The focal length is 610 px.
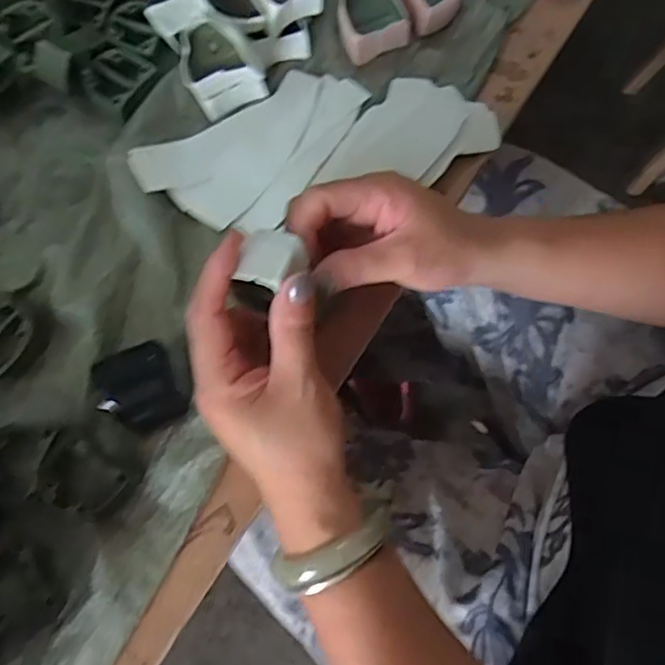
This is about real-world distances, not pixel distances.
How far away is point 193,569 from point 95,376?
0.124 m

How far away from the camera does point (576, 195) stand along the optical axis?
1.711 ft

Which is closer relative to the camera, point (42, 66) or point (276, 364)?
point (276, 364)

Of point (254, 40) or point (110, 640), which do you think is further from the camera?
point (254, 40)

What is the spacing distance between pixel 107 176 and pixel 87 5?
0.505 ft

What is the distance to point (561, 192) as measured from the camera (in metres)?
0.519

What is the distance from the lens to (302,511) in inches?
12.58

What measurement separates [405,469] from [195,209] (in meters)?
0.280

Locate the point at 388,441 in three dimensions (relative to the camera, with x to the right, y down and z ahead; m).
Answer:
(0.050, 0.096, 0.551)

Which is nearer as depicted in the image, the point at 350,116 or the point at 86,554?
the point at 86,554

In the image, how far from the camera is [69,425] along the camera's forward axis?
38.1 centimetres

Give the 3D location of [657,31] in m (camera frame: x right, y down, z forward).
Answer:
(0.854, -0.789, 1.498)

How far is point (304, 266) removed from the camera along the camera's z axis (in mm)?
316

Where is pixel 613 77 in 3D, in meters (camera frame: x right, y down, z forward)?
(0.795, -0.721, 1.631)

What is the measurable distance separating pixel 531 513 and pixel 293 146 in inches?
12.96

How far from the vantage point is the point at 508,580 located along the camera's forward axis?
1.461 feet

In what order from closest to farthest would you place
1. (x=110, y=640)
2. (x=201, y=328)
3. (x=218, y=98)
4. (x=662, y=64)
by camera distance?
(x=201, y=328)
(x=110, y=640)
(x=218, y=98)
(x=662, y=64)

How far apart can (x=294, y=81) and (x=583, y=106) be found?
973 mm

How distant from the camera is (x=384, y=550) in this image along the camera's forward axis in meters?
0.338

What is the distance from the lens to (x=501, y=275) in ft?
1.212

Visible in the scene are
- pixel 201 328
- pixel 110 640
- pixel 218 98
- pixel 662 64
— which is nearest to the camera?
pixel 201 328

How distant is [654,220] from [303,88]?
0.853 feet

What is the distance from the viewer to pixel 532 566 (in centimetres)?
44.2
